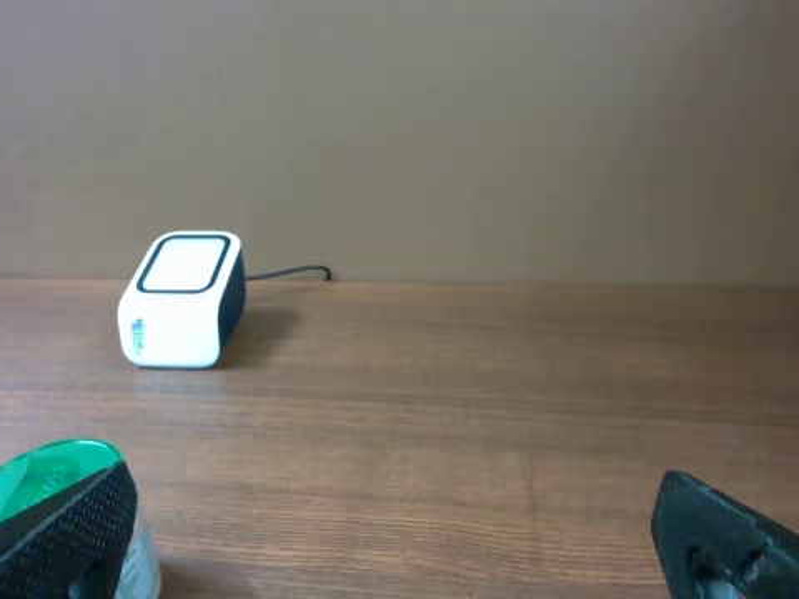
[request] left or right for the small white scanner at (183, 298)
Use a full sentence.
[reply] To grasp the small white scanner at (183, 298), the jaws have to slide left.
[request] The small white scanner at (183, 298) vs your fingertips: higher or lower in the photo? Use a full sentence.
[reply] The small white scanner at (183, 298) is higher in the photo.
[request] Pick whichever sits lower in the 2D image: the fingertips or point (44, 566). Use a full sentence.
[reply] Point (44, 566) is lower in the 2D image.
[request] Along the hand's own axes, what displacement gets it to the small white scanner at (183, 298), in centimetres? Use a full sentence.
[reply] It's 18 centimetres to the left, 12 centimetres down and 35 centimetres forward in the gripper's frame.
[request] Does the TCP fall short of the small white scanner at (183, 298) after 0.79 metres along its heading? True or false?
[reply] false
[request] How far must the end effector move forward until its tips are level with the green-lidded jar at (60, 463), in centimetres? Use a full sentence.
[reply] The axial distance from the jaws to the green-lidded jar at (60, 463) is 12 centimetres.
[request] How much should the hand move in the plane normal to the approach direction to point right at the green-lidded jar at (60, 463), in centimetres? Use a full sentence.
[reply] Move the gripper 16 centimetres to the left and 10 centimetres down.
